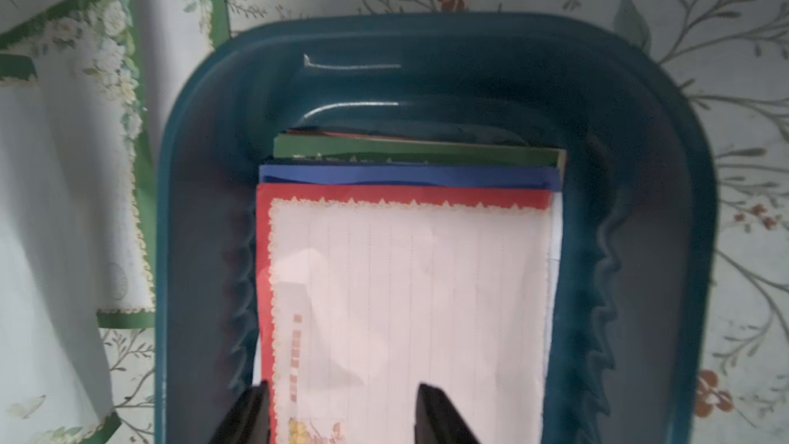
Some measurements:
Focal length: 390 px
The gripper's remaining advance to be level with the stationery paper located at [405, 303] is 2.6 inches.
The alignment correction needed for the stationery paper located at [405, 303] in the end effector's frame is 0.9 inches right and 1.1 inches down.
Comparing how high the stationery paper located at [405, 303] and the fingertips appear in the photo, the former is higher.
